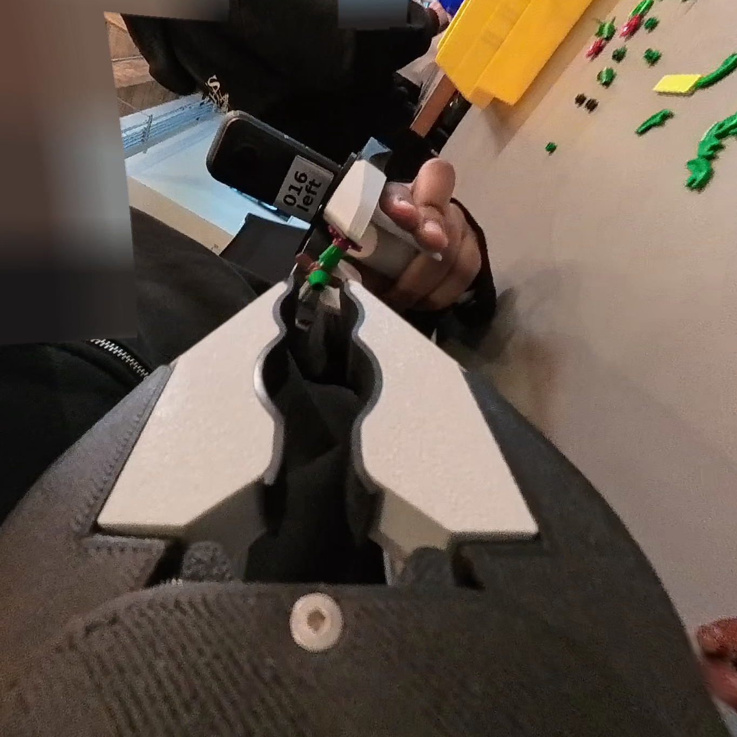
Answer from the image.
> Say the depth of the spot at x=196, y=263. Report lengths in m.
approx. 0.318 meters
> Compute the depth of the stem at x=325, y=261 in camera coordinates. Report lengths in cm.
approx. 16.0 centimeters
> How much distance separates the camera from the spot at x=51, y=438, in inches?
approx. 7.7 inches
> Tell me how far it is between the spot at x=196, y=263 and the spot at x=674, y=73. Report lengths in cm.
approx. 31.5 centimeters
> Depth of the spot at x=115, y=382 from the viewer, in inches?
approx. 9.1 inches
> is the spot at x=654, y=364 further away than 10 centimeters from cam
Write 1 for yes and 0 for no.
1
